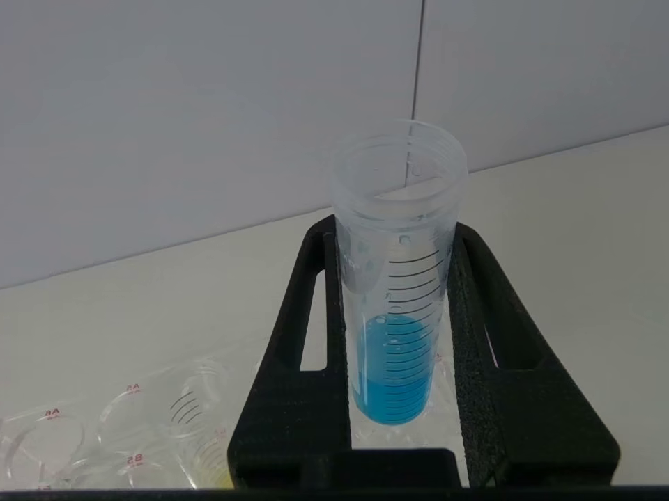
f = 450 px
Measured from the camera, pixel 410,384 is 136 millimetres away.
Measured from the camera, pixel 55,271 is 377 millimetres away.
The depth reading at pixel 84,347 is 330 millimetres.
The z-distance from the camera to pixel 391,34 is 331 millimetres.
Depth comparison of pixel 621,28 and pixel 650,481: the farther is pixel 621,28.
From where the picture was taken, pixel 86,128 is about 308 millimetres away.
